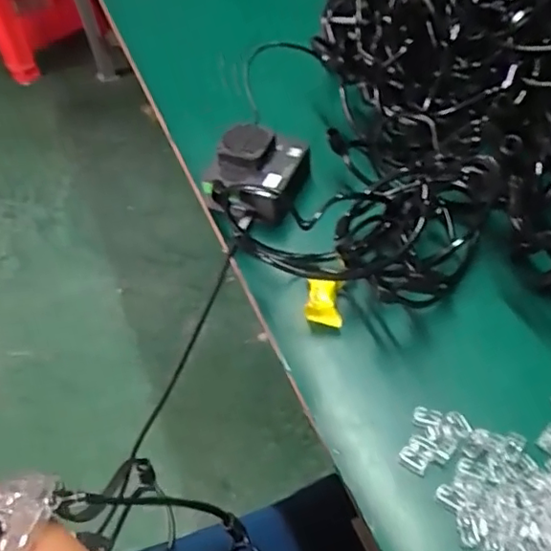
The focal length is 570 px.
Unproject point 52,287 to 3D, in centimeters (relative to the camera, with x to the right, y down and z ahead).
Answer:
(-59.7, 3.5, 154.1)

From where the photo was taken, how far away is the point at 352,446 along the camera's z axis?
14.12 inches

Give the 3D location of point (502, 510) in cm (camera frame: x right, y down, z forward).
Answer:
(13.2, 13.6, 31.8)

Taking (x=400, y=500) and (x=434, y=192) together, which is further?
(x=434, y=192)

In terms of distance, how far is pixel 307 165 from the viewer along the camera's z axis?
498 millimetres

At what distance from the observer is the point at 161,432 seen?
118.4cm

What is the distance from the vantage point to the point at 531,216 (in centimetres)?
39.9

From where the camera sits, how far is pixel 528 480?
1.070ft

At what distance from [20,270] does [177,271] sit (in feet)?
1.500

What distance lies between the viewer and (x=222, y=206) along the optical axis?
1.602 feet

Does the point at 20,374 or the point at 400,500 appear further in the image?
the point at 20,374

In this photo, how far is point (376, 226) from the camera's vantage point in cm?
45.7

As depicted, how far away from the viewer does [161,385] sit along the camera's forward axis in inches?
49.02

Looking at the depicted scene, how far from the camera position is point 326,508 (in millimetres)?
526

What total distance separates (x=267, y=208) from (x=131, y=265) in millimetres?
1120

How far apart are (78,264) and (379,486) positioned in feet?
4.487

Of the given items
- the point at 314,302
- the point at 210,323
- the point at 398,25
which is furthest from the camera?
the point at 210,323

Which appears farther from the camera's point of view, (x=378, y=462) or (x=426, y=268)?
(x=426, y=268)

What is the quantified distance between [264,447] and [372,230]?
31.55 inches

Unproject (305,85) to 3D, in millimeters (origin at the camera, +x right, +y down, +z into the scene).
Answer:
(31, -192, 599)

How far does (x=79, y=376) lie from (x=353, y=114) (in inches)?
37.58

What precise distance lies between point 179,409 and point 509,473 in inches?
38.04

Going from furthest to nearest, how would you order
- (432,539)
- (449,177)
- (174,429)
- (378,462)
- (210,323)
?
(210,323)
(174,429)
(449,177)
(378,462)
(432,539)
